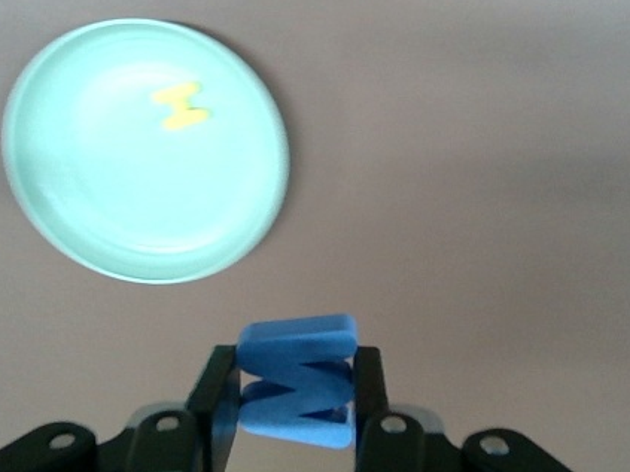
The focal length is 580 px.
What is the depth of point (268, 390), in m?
0.148
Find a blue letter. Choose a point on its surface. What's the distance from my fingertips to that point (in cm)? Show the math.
Where the fingertips would meet: pixel (294, 397), depth ~ 16.4 cm
Blue letter: pixel (297, 368), depth ~ 14.3 cm
Ahead = object depth - fingertip depth = 14.3 - 16.4 = -2.1 cm
Right of the fingertips ~ 0.2 cm
Down from the fingertips ~ -1.5 cm
Distance = sqrt(ahead**2 + right**2 + down**2) = sqrt((-2.1)**2 + 0.2**2 + (-1.5)**2) = 2.6 cm
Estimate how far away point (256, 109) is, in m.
0.417
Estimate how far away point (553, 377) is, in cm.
52.2
